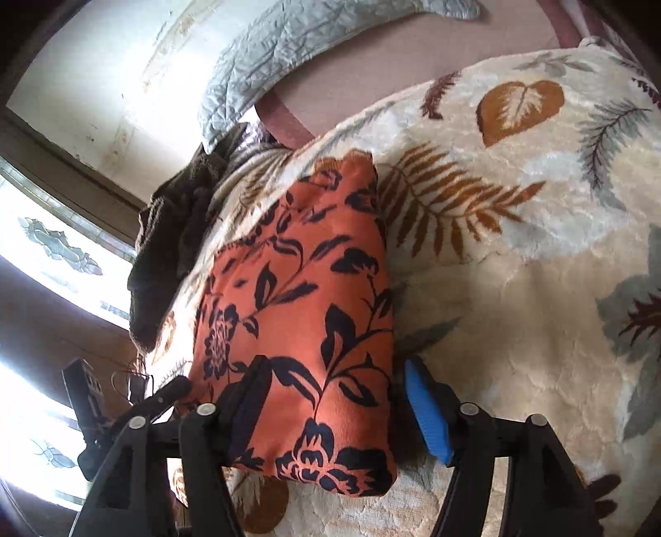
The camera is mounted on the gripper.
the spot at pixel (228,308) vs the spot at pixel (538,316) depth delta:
9.4cm
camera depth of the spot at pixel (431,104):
26.0cm
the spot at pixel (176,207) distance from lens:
52.9cm
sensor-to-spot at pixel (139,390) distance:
44.1cm
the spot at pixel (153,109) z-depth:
59.7cm
